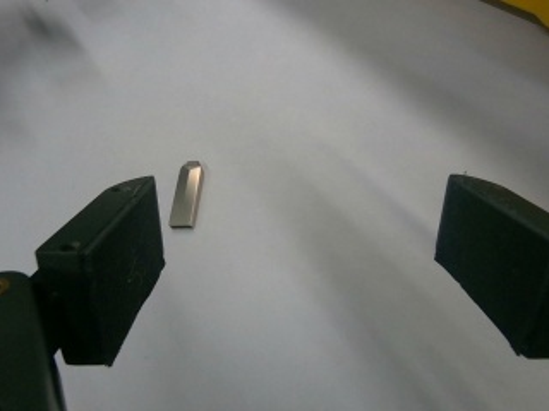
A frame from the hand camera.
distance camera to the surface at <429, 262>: 6.2 in
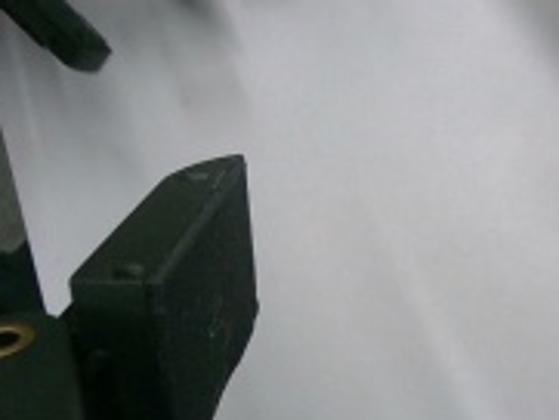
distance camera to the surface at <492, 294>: 9.6 in
